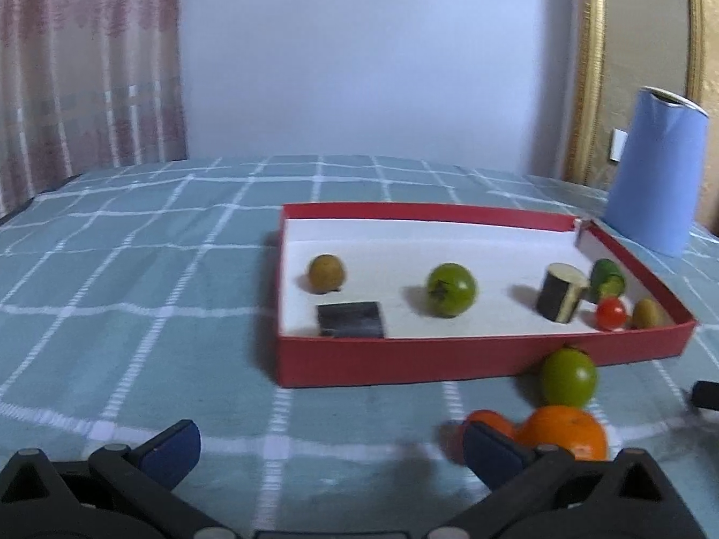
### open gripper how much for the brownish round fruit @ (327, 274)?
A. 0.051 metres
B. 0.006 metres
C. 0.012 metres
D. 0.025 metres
D

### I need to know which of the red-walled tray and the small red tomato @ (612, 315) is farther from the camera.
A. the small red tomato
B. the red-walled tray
B

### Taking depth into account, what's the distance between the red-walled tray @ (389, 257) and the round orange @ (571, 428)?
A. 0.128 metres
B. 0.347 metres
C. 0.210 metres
C

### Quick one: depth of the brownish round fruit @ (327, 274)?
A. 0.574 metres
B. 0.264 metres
B

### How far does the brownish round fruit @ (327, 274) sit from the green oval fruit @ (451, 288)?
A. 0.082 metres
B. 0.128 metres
A

